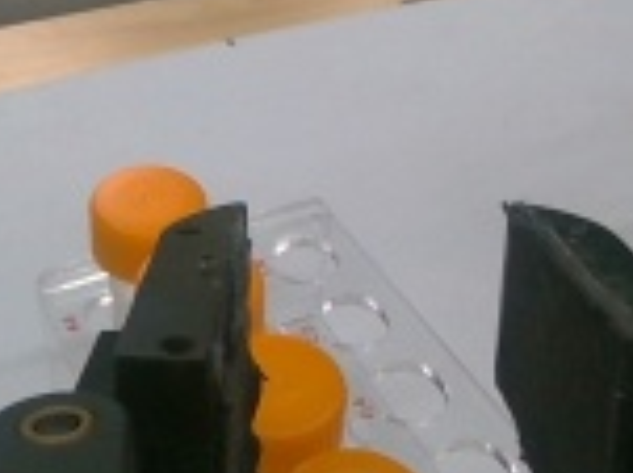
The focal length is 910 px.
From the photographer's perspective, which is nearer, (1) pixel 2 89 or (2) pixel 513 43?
(1) pixel 2 89

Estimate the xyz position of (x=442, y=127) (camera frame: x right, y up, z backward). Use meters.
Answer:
(0.056, 0.049, -0.416)

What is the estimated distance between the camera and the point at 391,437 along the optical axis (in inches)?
7.47

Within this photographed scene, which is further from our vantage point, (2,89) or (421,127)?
(2,89)

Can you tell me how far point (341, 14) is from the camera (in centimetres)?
54.0

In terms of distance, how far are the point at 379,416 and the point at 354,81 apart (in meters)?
0.273

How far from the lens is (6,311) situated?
11.97 inches

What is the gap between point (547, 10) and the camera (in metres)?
0.521

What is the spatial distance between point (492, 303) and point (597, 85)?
0.179 meters

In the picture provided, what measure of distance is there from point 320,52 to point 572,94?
0.124 meters

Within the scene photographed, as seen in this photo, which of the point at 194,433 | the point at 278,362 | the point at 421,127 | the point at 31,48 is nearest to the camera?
the point at 194,433

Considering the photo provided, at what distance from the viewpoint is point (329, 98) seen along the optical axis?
1.406 ft

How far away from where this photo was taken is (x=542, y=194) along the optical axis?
0.381 meters

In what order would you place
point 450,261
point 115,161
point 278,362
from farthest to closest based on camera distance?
point 115,161
point 450,261
point 278,362

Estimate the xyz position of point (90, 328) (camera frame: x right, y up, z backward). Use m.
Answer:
(-0.052, -0.021, -0.205)

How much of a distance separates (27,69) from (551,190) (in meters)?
0.268

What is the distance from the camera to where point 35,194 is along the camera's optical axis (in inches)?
14.00

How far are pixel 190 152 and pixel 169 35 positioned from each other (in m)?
0.145

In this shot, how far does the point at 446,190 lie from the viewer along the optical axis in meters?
0.378

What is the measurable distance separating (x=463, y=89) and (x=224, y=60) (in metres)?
0.117

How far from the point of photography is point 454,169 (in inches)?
15.39

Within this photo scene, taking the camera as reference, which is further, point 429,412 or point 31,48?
point 31,48

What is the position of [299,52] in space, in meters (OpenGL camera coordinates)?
(-0.009, 0.092, -0.460)
